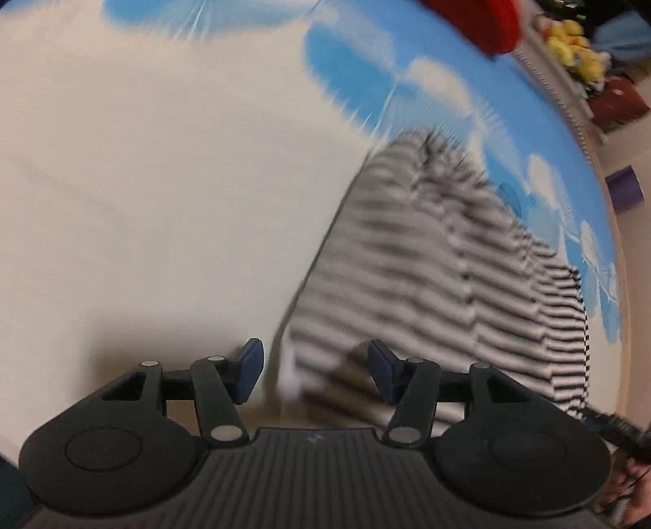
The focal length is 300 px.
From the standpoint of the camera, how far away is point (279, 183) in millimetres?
223

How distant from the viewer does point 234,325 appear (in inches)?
7.47

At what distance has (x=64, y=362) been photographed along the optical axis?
13.6 cm

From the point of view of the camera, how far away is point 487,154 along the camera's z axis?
14.96 inches

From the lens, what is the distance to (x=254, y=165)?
0.218 m

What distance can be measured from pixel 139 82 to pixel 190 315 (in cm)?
20.2

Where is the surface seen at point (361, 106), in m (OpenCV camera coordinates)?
(0.044, -0.172, 0.283)

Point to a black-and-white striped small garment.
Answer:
(439, 276)

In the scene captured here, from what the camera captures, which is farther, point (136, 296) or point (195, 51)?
point (195, 51)

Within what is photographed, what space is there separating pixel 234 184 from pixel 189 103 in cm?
8.6

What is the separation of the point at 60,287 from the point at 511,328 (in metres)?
0.338

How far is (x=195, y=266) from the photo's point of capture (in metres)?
0.187

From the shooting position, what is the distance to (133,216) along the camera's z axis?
17.4 centimetres

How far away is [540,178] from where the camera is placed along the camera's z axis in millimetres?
470

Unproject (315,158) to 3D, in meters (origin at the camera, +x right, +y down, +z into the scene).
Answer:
(-0.004, -0.094, 0.242)

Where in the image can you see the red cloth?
(483,25)

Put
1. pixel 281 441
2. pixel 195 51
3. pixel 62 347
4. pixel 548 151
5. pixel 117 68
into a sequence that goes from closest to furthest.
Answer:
pixel 281 441 < pixel 62 347 < pixel 117 68 < pixel 195 51 < pixel 548 151

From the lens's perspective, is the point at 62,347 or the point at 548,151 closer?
the point at 62,347

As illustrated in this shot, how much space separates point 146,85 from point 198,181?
111 millimetres
